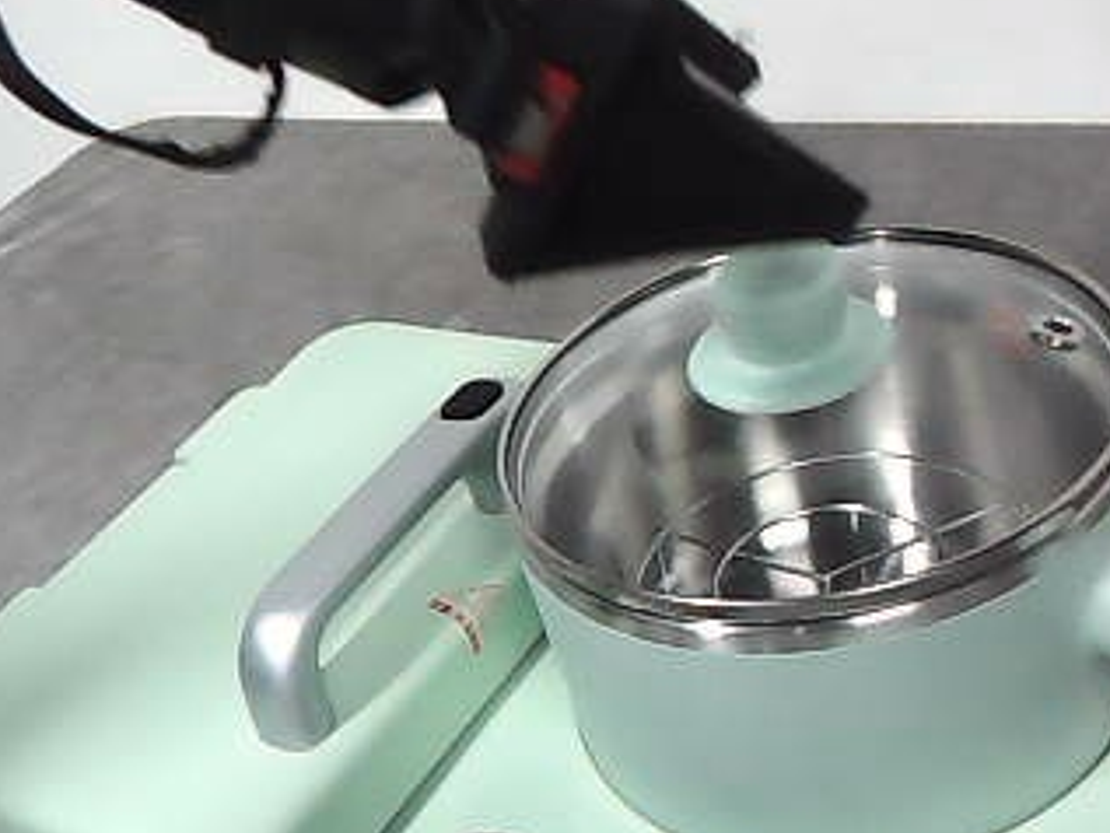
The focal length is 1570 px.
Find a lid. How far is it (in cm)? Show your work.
Pixel: (803, 435)
Edges: (781, 245), (867, 621)
Size in the image = sqrt((867 - 781)^2 + (621 - 245)^2) = 386 px
Actual size: about 9.2 cm
Depth = focal length * actual size / size in the image = 1570 * 9.2 / 386 = 37.4 cm
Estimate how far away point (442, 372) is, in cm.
57.1
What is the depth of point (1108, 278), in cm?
65.0
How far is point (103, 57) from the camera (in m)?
1.096
